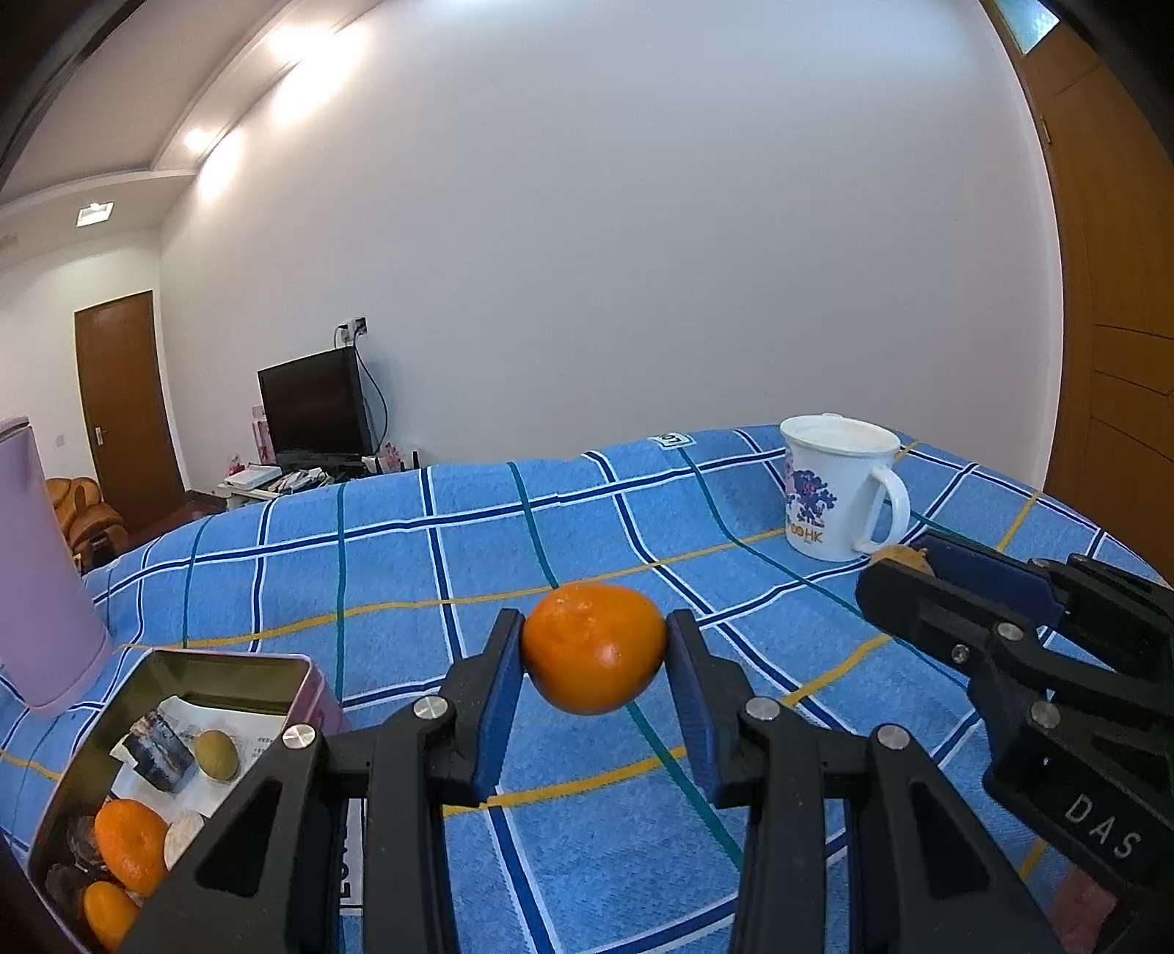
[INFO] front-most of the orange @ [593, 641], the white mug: The orange
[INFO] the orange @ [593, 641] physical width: 3.5 centimeters
